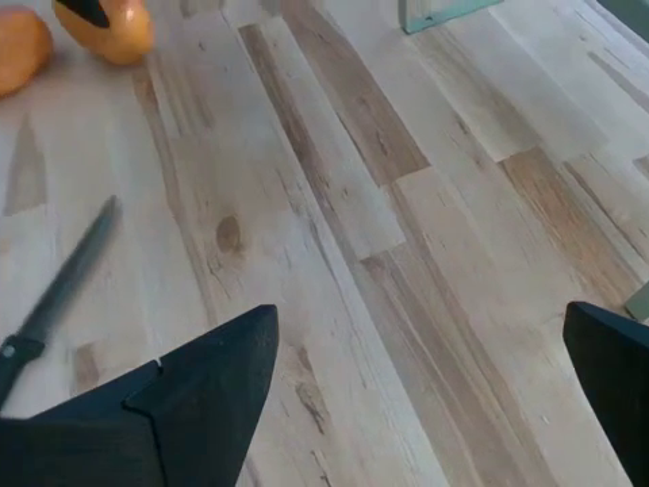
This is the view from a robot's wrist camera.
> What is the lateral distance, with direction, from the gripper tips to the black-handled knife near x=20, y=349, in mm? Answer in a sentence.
Laterally, the black-handled knife near x=20, y=349 lies away from the gripper tips by 233 mm to the left.
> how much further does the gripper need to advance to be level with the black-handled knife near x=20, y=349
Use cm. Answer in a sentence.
The black-handled knife near x=20, y=349 lies ahead of the gripper tips, along the gripper axis, by 12.5 cm.
